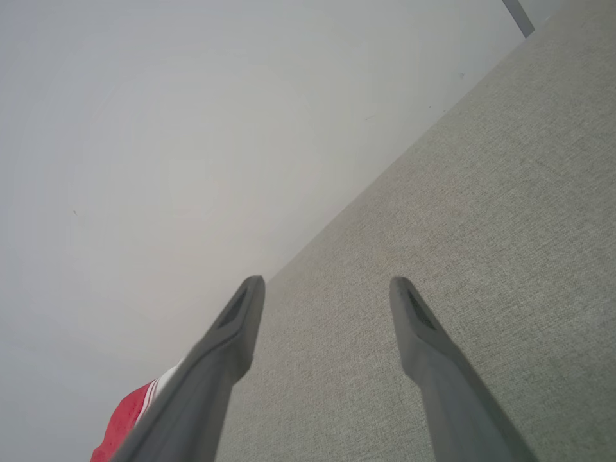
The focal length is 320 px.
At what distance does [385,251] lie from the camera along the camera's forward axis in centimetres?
27.6

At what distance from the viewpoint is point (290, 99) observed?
1.697 ft

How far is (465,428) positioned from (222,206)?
0.601 metres

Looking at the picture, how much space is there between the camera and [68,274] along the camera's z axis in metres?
0.710

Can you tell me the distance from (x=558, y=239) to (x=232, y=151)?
0.504 metres

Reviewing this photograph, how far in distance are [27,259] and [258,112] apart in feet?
1.984

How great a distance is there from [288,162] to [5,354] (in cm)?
95.3

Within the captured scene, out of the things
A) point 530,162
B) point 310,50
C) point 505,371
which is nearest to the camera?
point 505,371

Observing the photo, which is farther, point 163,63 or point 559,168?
point 163,63

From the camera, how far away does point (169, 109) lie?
1.724ft

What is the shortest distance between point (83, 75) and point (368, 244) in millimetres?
525

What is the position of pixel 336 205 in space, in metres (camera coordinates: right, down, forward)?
(0.057, -0.051, 0.627)

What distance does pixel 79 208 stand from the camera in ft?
2.048

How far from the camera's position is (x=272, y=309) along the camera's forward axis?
0.410 metres

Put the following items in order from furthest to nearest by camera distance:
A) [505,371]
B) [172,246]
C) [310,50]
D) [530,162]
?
[172,246], [310,50], [530,162], [505,371]

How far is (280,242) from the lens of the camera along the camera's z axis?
0.675 m

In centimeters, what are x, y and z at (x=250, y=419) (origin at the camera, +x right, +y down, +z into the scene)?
(-5.5, 18.2, 30.6)

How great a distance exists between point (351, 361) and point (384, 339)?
0.033m

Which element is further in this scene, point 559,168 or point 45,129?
point 45,129

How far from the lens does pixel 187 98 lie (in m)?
0.516

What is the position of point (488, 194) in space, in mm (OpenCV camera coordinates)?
(129, -26, 219)

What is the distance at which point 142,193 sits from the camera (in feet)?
1.990

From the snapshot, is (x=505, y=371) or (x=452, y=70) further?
(x=452, y=70)
